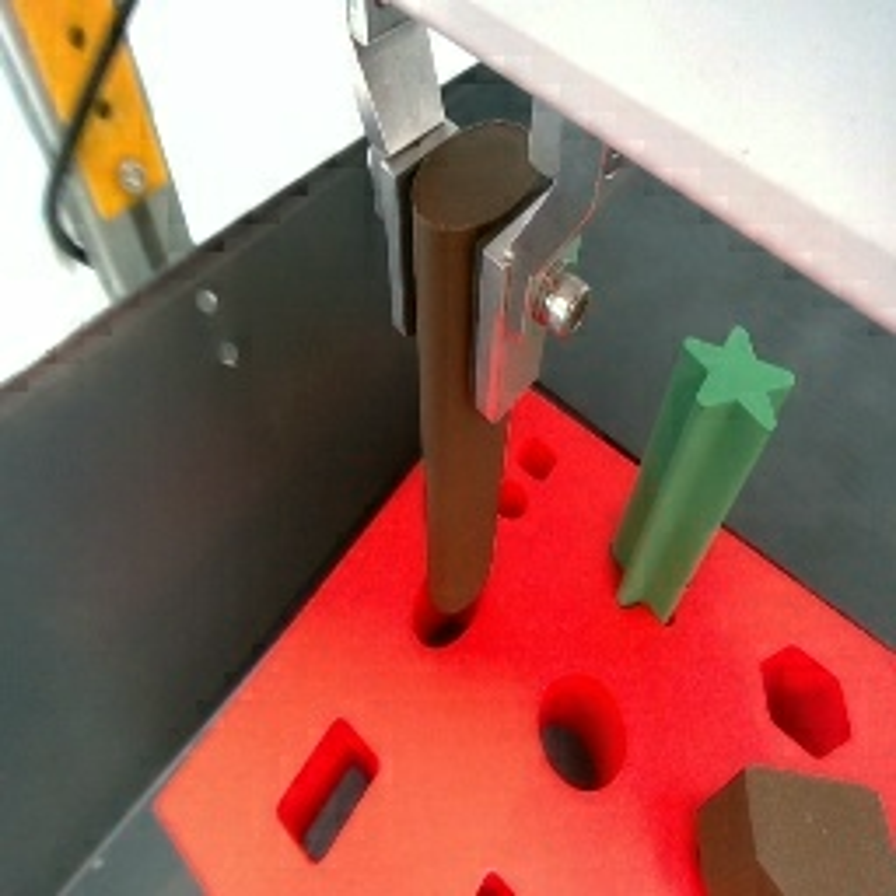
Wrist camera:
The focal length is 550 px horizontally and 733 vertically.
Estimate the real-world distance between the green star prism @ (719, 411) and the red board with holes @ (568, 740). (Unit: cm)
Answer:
14 cm
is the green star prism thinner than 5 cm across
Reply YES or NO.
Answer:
YES
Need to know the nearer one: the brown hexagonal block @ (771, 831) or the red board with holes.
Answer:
The brown hexagonal block
